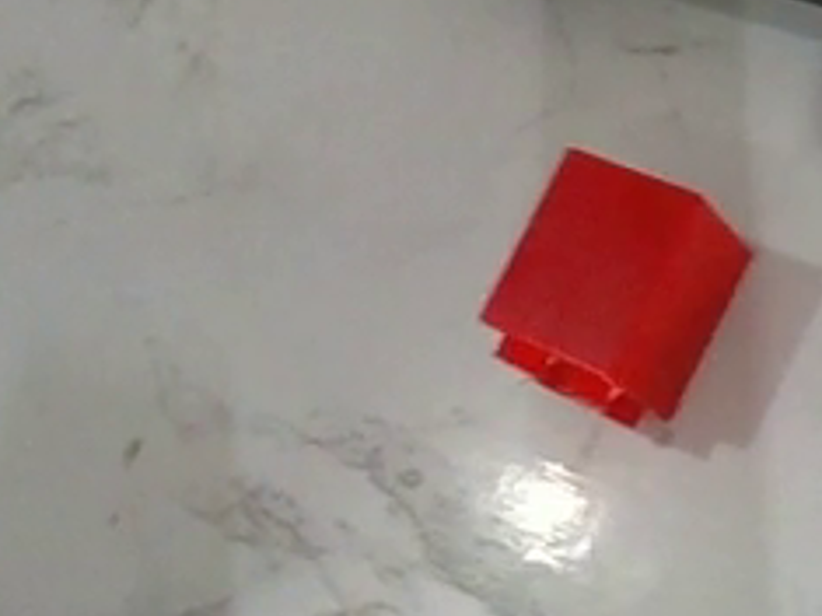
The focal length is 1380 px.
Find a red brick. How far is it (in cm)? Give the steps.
Pixel: (617, 285)
Edges: (563, 394), (668, 185)
Size in pixels = √((668 − 563)² + (394 − 185)²) = 234 px
True size ≈ 4.4 cm
Distance from the camera = focal length × true size / size in pixels = 1380 × 4.4 / 234 = 25.9 cm
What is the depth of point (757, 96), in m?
0.291
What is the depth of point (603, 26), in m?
0.315
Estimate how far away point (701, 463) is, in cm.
26.7
